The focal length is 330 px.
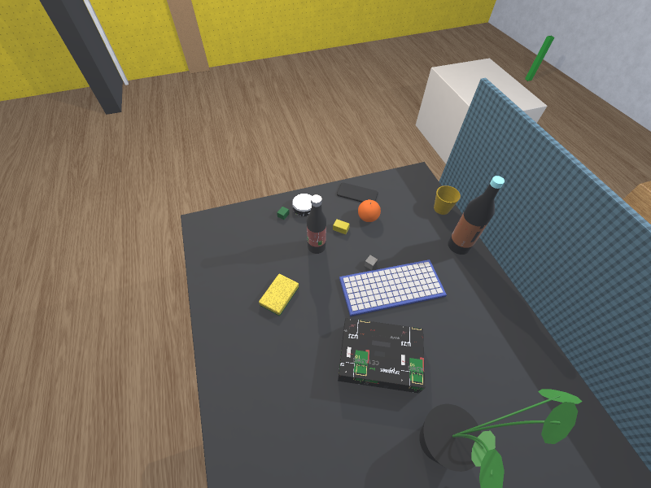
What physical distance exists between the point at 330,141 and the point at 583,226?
2067 millimetres

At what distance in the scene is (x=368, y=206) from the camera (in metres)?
1.122

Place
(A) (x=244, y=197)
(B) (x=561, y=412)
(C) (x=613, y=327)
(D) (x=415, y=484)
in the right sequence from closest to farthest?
(B) (x=561, y=412), (D) (x=415, y=484), (C) (x=613, y=327), (A) (x=244, y=197)

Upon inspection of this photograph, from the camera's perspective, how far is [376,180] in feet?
4.255

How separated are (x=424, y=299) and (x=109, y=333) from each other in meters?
1.657

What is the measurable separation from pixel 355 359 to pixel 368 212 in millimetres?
492

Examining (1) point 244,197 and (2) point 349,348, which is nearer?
(2) point 349,348

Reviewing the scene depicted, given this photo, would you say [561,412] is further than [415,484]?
No

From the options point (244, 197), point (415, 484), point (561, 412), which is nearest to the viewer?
point (561, 412)

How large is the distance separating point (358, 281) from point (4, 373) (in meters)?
1.862

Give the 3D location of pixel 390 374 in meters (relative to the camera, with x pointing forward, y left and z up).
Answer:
(0.820, -0.159, -0.322)

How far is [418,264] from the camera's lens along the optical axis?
105.7cm

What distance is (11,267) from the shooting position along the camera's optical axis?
1.978 meters

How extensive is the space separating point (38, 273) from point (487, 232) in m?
2.419

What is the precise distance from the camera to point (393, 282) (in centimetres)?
101.7

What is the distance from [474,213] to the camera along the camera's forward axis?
3.134 ft

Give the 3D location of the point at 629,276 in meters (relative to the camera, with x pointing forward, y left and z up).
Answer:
(0.825, -0.754, -0.080)

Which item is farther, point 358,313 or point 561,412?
point 358,313

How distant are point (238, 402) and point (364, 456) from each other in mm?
329

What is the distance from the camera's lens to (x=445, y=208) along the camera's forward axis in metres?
1.165

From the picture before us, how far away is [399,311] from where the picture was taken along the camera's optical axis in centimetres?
98.2

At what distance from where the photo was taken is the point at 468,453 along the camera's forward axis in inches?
26.91

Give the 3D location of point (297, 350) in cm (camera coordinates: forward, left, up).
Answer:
(91.1, 7.7, -29.1)
